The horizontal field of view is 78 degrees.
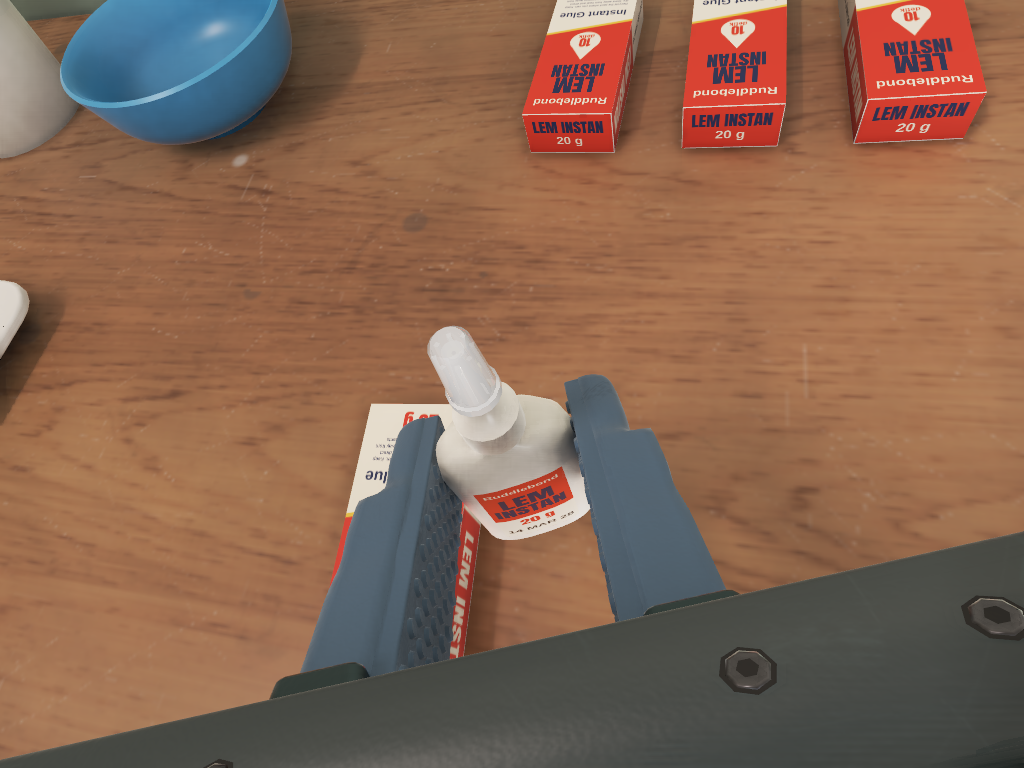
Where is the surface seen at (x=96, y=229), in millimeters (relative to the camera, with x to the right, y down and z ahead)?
(-225, -84, 344)

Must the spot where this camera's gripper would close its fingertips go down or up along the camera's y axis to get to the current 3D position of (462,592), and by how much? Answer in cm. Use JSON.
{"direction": "down", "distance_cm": 5.5}

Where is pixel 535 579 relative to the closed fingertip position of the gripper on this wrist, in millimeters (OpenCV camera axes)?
(8, 53, 57)

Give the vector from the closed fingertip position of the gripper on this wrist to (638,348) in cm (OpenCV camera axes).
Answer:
(4.8, -2.5, 9.0)

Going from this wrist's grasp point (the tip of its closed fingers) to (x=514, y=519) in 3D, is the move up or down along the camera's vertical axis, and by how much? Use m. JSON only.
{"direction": "down", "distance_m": 0.021}

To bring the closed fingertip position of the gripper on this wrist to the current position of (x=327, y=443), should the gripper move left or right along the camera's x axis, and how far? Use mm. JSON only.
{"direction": "left", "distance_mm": 73}

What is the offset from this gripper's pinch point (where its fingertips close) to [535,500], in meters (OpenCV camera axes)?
(0.005, 0.015, -0.008)

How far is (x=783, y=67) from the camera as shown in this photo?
265 millimetres

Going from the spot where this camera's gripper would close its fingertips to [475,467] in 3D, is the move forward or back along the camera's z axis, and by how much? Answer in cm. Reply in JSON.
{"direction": "back", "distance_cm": 2.8}

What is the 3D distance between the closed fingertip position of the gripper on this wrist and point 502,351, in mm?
105

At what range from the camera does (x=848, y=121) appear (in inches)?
10.72

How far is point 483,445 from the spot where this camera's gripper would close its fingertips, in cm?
3.6

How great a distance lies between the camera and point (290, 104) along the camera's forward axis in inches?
14.22

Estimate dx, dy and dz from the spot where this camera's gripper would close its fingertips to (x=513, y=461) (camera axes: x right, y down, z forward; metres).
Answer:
(0.000, 0.003, -0.028)

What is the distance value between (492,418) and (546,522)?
0.06 metres

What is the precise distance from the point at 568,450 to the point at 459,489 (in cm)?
2.4

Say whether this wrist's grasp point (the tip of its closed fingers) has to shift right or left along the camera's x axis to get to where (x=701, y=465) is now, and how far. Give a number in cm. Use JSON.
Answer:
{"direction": "right", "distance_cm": 6.4}

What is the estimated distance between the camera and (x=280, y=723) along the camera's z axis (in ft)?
0.21

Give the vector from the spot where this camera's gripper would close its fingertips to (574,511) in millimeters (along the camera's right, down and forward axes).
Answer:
(16, 20, 8)

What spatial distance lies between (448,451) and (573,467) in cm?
2.9
